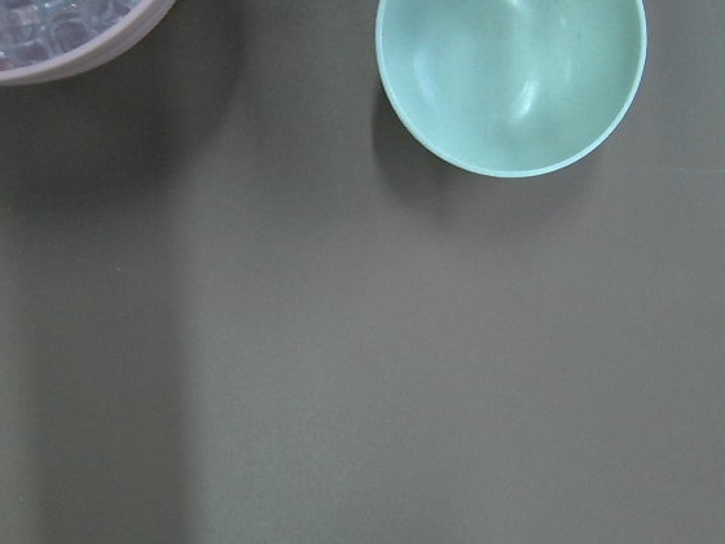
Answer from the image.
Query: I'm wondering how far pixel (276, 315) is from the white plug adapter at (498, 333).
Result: I can't find the white plug adapter in this picture.
Query: Tell me if pixel (434, 49) is nearer to the camera than 20 cm. (yes/no)
Result: no
Query: Find a mint-green bowl. Give the pixel, then the depth in centimetres.
Result: (512, 58), 34.4 cm
Query: How much distance lies between pixel (446, 267) and pixel (22, 159), point to point?
Result: 24.6 cm
